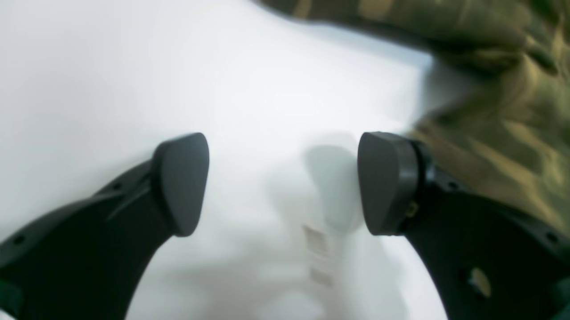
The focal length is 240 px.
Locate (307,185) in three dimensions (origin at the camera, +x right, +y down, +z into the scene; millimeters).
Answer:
(9, 12, 123)

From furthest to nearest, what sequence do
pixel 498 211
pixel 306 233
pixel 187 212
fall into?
pixel 306 233 → pixel 187 212 → pixel 498 211

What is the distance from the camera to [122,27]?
0.138 metres

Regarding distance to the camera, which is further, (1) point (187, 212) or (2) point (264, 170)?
(2) point (264, 170)

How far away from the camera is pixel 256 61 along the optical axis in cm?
13.6

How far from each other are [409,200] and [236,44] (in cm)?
12.1

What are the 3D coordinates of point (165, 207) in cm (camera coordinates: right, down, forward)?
(-3.9, 1.4, 7.6)

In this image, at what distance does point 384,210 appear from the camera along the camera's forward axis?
8.0cm

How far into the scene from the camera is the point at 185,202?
0.085 metres

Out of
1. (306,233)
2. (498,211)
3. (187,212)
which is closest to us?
(498,211)

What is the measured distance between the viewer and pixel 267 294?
0.111m

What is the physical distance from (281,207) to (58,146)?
11.7 cm

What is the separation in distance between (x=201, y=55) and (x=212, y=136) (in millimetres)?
48

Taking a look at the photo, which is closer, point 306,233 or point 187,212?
point 187,212

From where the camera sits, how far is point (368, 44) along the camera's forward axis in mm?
145

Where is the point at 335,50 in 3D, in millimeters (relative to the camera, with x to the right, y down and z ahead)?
(27, -66, 141)

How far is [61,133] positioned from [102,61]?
0.044 metres

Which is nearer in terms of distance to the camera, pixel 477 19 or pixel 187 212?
pixel 187 212

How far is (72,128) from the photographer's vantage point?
0.122 m

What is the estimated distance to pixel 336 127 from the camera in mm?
130

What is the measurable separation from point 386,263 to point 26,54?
226 millimetres

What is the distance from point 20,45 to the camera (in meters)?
0.135
